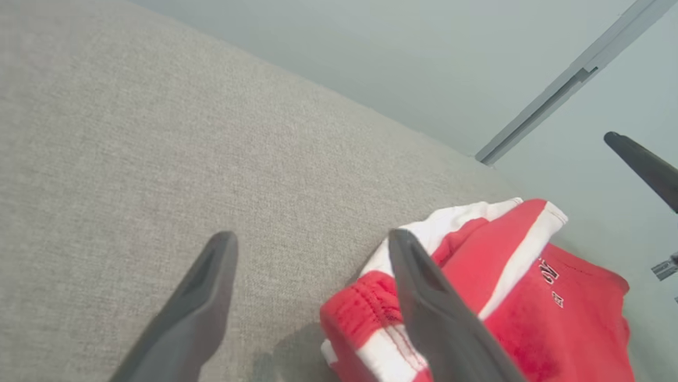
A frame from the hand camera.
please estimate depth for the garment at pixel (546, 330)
0.191 m
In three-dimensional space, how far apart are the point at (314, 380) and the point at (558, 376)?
0.114 m
